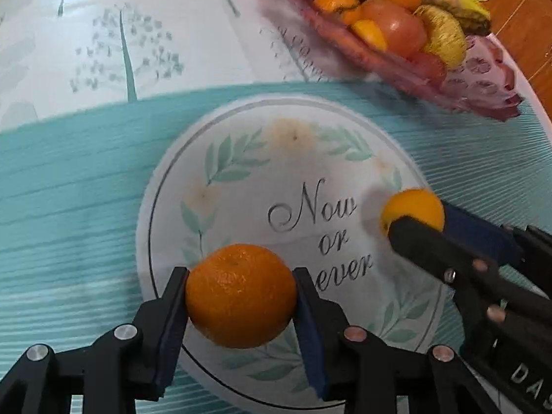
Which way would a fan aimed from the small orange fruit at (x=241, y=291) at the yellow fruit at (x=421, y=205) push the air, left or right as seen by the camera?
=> right
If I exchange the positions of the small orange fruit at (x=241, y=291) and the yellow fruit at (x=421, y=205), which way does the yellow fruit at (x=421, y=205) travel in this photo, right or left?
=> left
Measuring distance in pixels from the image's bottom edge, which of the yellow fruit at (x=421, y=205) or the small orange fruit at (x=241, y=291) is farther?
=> the yellow fruit
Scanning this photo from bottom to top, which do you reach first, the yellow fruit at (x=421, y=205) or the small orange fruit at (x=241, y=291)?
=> the small orange fruit
